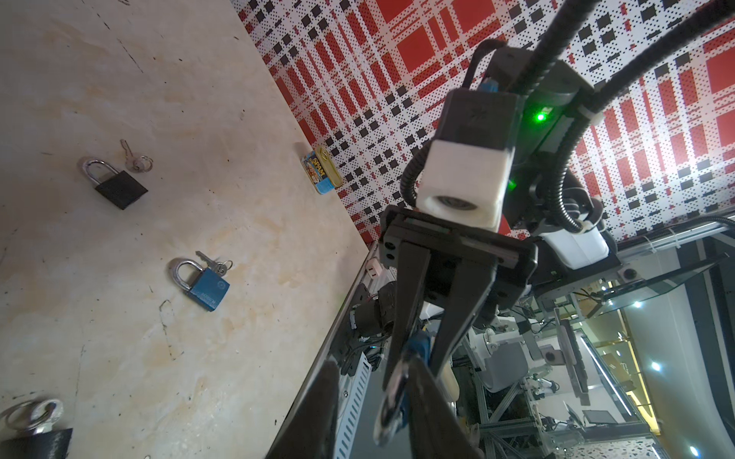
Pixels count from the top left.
Relative to the gripper, how far over to the left or right is the key seen at (218, 266) in centimeters? Answer in a sentence. Answer: For the fingers to line up with the key seen at (218, 266), the hand should shift 19.8cm to the left.
Say whether the arm needs to shift left or right to align with the blue padlock. Answer in a sentence. Answer: The side of the gripper that the blue padlock is on is the left.
Does the TCP fall short of the key seen at (218, 266) after 30cm along its heading? Answer: No.
